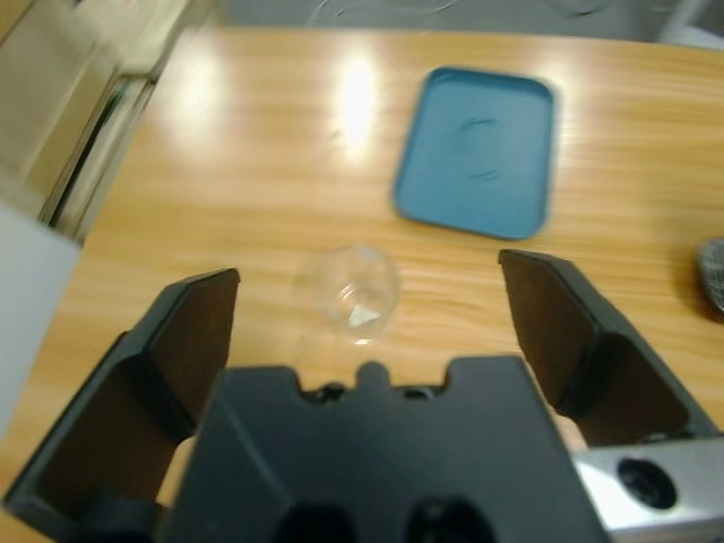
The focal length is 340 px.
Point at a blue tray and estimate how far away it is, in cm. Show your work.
Pixel: (473, 174)
Edge pixels: (409, 137), (550, 165)
Apparent size = sqrt((550 - 409)^2 + (165 - 137)^2) = 144 px
Actual size: about 17.0 cm
Depth = focal length * actual size / apparent size = 340 * 17.0 / 144 = 40.1 cm
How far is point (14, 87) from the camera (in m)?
0.533
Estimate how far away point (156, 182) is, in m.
0.430
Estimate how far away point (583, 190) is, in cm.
38.0
